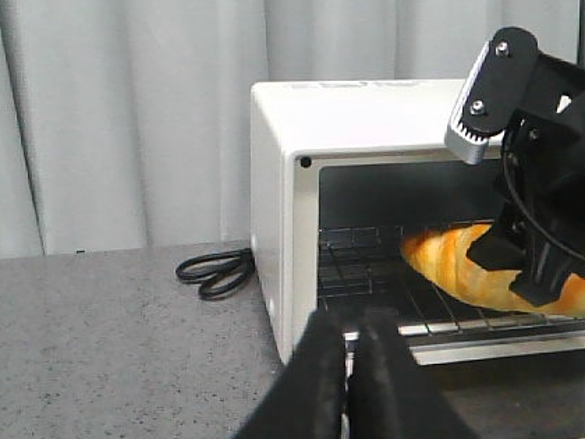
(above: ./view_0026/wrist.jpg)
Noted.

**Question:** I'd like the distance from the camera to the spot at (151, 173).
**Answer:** 75.3 cm

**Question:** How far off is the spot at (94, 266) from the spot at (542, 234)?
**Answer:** 51.1 cm

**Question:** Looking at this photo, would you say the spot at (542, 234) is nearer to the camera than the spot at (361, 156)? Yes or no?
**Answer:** Yes

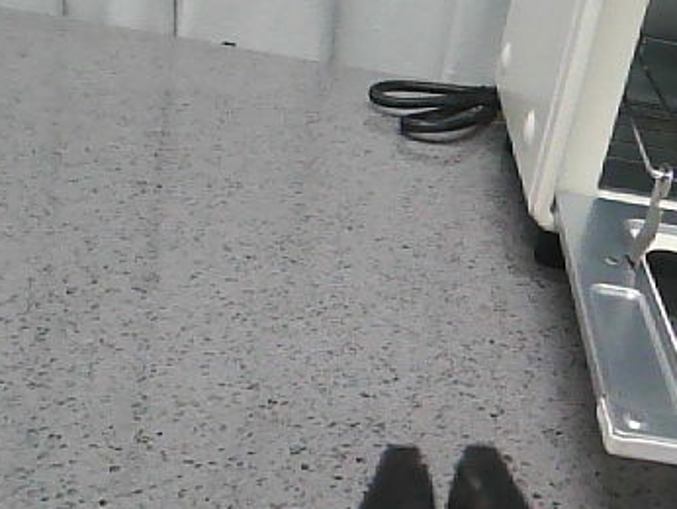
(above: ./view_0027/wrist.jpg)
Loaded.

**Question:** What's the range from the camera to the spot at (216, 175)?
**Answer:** 47.4 cm

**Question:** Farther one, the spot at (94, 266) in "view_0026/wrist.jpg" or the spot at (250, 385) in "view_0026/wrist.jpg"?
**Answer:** The spot at (94, 266) in "view_0026/wrist.jpg"

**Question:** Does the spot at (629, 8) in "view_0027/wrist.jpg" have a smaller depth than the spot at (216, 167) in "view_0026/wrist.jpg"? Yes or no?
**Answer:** Yes

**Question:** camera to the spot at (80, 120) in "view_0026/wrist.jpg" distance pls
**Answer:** 70.9 cm

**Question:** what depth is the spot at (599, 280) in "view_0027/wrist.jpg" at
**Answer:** 33.8 cm

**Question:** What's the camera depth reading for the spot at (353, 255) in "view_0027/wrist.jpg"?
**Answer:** 41.7 cm

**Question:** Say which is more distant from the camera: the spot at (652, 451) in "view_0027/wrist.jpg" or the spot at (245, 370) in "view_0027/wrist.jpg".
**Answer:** The spot at (245, 370) in "view_0027/wrist.jpg"

